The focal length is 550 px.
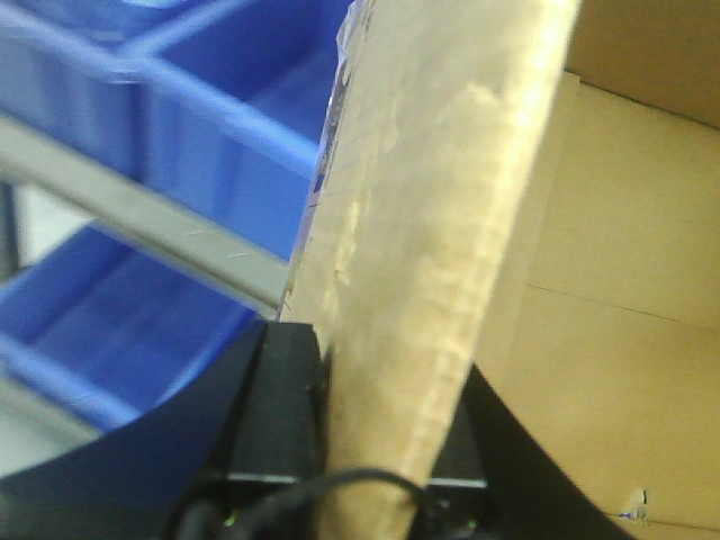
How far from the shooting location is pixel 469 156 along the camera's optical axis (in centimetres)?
6.6

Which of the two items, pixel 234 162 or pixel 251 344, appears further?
pixel 234 162

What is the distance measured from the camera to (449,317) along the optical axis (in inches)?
2.54

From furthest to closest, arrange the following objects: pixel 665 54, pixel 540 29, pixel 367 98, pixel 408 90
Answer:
pixel 665 54, pixel 367 98, pixel 408 90, pixel 540 29

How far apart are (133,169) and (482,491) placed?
0.60 metres

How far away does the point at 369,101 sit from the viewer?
13.4 cm

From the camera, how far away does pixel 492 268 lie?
6.3 cm

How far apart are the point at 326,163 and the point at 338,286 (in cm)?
12.9

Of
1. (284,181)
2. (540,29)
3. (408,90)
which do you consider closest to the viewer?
(540,29)

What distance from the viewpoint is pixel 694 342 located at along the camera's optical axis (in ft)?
1.11

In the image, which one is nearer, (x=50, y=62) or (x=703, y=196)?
(x=703, y=196)

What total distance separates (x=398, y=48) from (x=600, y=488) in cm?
31.3

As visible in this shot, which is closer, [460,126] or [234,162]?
[460,126]

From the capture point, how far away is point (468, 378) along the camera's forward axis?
0.297 ft

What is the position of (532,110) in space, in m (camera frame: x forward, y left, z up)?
(0.063, -0.021, 0.015)

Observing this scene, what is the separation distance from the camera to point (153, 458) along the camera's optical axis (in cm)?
6.4

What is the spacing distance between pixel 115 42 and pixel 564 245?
43.1cm

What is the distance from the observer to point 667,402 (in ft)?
1.10

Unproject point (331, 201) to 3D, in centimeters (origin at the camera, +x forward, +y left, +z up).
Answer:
(15.8, 0.4, 1.2)

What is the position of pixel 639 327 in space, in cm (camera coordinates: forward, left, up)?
(33.3, -17.4, -5.0)

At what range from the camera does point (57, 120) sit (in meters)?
0.59

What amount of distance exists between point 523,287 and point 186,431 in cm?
28.3

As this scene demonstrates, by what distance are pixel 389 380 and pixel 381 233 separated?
0.03 metres
